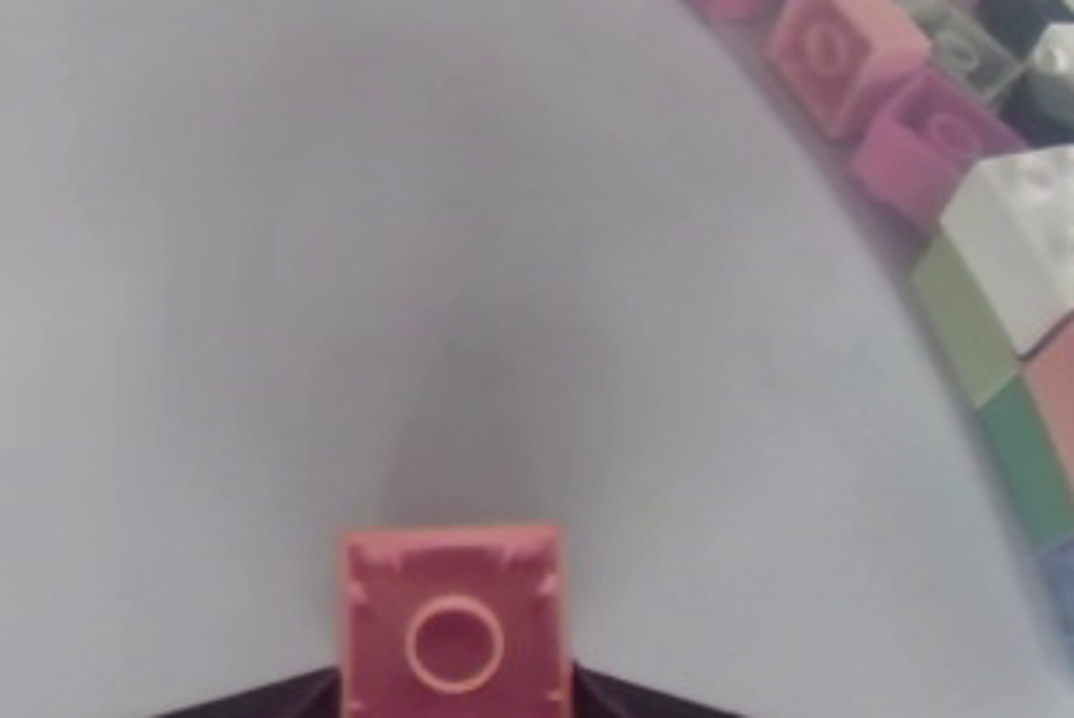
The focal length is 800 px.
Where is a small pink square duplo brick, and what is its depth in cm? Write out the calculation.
Pixel: (449, 590)
Endpoints: (341, 646), (564, 639)
Apparent span = sqrt((564 - 341)^2 + (646 - 639)^2) = 223 px
Actual span ≈ 2.9 cm
Distance from the camera = focal length * actual span / apparent span = 800 * 2.9 / 223 = 10.4 cm
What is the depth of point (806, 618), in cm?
12.9
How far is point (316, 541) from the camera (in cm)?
13.3
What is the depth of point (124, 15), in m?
0.185
